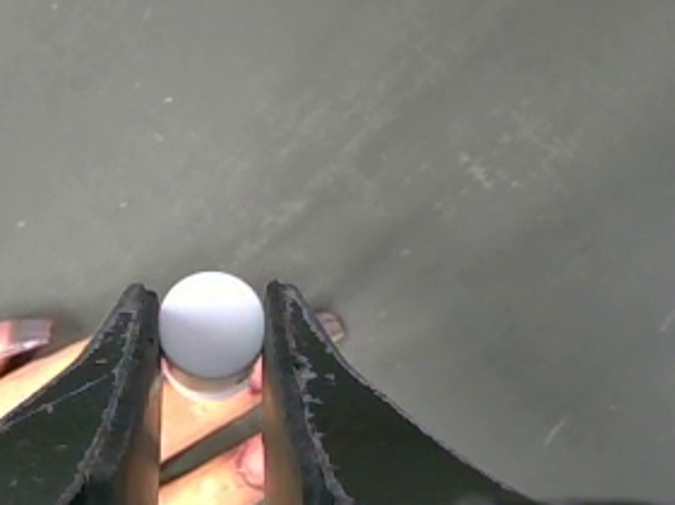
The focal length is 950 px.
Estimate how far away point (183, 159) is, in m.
0.215
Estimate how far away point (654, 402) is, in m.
0.179
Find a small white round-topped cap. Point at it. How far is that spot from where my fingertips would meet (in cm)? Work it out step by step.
Where the fingertips would meet: pixel (219, 306), depth ≈ 14.9 cm
Small white round-topped cap: pixel (212, 313), depth ≈ 13.4 cm
Forward = object depth - fingertip depth = 13.4 - 14.9 = -1.5 cm
Right of the fingertips ≈ -0.1 cm
Down from the fingertips ≈ -0.1 cm
Straight-line distance = sqrt(forward^2 + right^2 + down^2) = sqrt((-1.5)^2 + (-0.1)^2 + (-0.1)^2) = 1.5 cm
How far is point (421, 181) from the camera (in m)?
0.195
